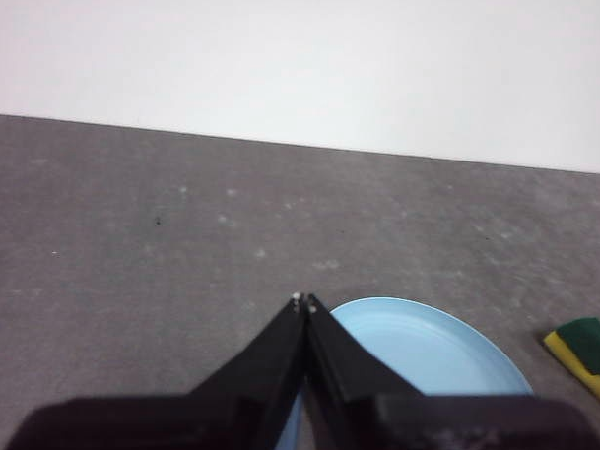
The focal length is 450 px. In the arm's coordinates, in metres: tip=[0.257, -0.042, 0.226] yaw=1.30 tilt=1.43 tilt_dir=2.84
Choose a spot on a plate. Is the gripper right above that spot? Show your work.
Plate: pixel (425, 350)
Going straight down, the gripper lands: below the picture
Gap right in the picture ≈ 0.160 m
Gap up in the picture ≈ 0.214 m
Picture right, in the arm's axes = (cos(yaw), sin(yaw)) = (cos(1.30), sin(1.30)) = (0.267, 0.964)
Picture up, in the arm's axes = (-sin(yaw), cos(yaw)) = (-0.964, 0.267)
Move = gap right × picture right + gap up × picture up = 0.160 × (0.267, 0.964) + 0.214 × (-0.964, 0.267) = (-0.164, 0.211) m
New position = tip + move = (0.257, -0.042) + (-0.164, 0.211) = (0.093, 0.169) m
Length of the move = √((-0.164)² + 0.211²) = 0.267 m
Lined up (within 0.02 m)? 0.267 ≥ 0.02, so no
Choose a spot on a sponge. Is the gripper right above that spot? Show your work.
Sponge: pixel (584, 352)
Going straight down, the gripper lands: below the picture
Gap right in the picture ≈ 0.315 m
Gap up in the picture ≈ 0.217 m
Picture right, in the arm's axes = (cos(yaw), sin(yaw)) = (cos(1.30), sin(1.30)) = (0.267, 0.964)
Picture up, in the arm's axes = (-sin(yaw), cos(yaw)) = (-0.964, 0.267)
Move = gap right × picture right + gap up × picture up = 0.315 × (0.267, 0.964) + 0.217 × (-0.964, 0.267) = (-0.125, 0.362) m
New position = tip + move = (0.257, -0.042) + (-0.125, 0.362) = (0.132, 0.320) m
Length of the move = √((-0.125)² + 0.362²) = 0.383 m
Lined up (within 0.02 m)? 0.383 ≥ 0.02, so no
